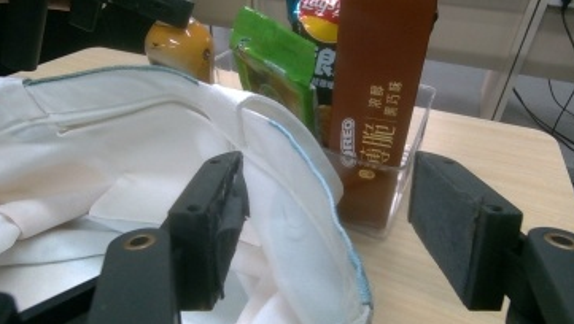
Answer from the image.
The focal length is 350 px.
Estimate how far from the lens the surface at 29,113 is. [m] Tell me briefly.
Depth: 0.241 m.
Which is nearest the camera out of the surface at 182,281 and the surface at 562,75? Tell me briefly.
The surface at 182,281 is in front.
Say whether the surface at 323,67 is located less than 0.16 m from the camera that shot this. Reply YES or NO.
NO.
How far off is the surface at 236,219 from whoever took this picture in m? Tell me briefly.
Roughly 0.093 m.
